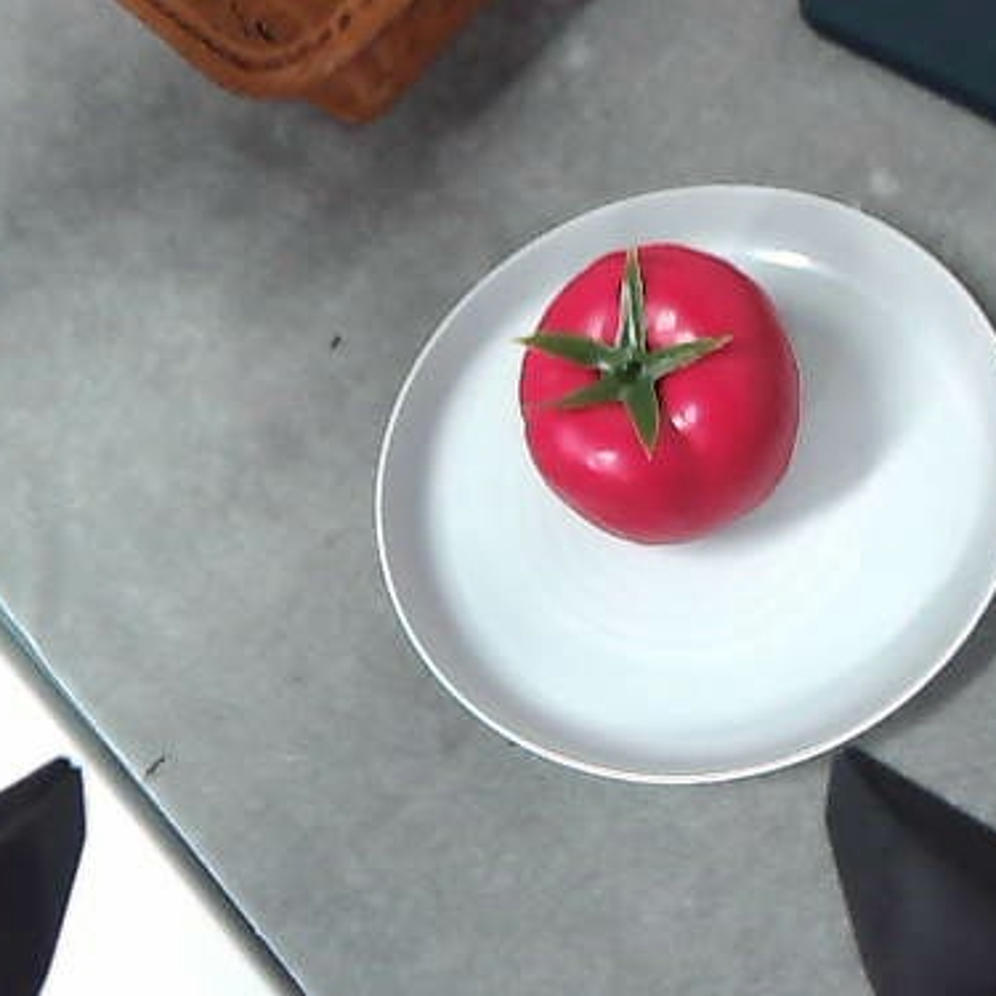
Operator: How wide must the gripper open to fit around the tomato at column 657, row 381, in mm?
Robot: 72 mm or so.
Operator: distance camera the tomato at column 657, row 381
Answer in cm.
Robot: The camera is 30.3 cm from the tomato at column 657, row 381.
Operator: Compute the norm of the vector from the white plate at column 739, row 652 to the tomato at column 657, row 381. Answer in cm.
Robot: The distance is about 8.4 cm.
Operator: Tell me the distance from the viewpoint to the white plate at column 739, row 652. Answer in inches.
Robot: The camera is 13.2 in from the white plate at column 739, row 652.
